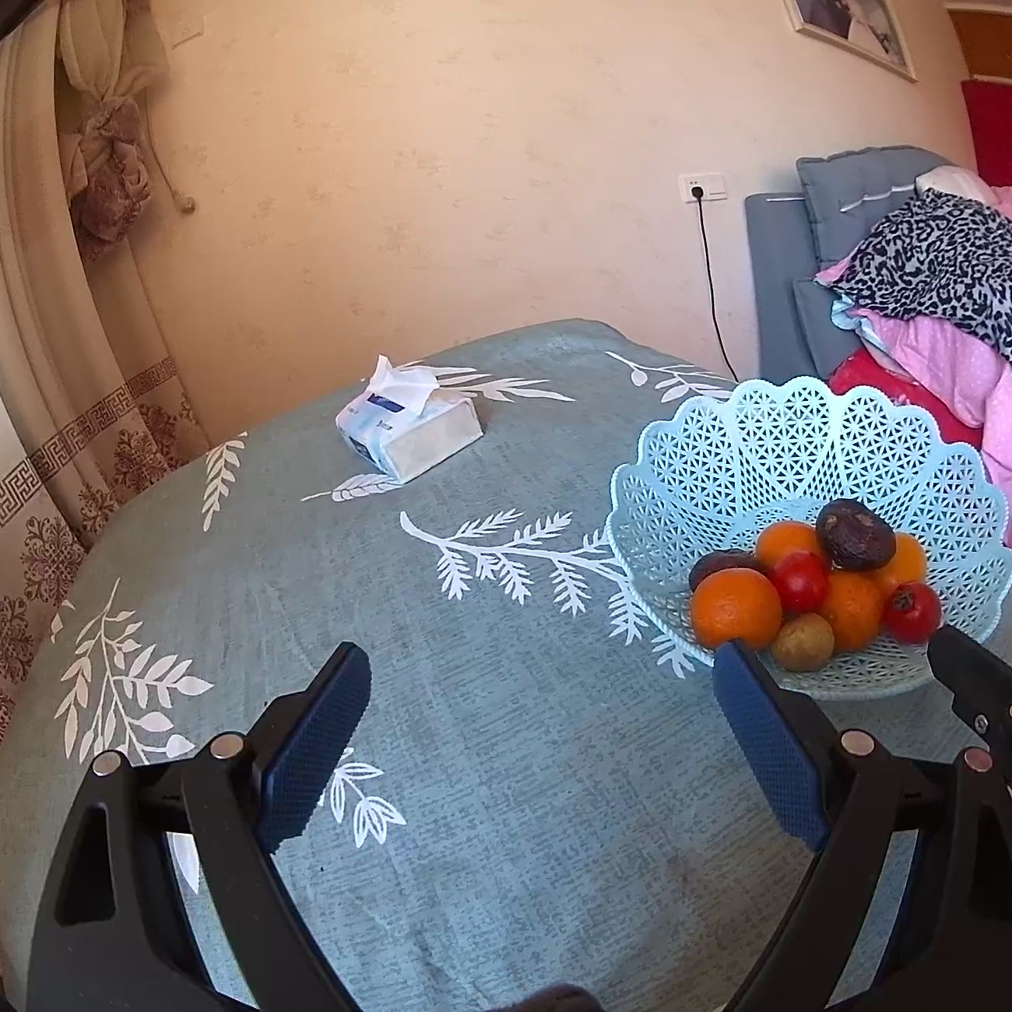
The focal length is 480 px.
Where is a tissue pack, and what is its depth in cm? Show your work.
Pixel: (405, 423)
Edges: (378, 468), (437, 386)
Size in the image = sqrt((437 - 378)^2 + (468 - 386)^2) = 101 px
True size ≈ 8.4 cm
Depth = focal length * true size / size in the image = 480 * 8.4 / 101 = 39.9 cm
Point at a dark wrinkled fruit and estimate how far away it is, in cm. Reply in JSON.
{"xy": [859, 542], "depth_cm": 17.5}
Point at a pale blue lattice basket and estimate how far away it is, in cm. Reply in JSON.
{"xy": [769, 455], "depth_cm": 28.2}
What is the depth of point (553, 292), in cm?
117.0
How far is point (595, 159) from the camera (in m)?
1.02
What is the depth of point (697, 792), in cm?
16.1
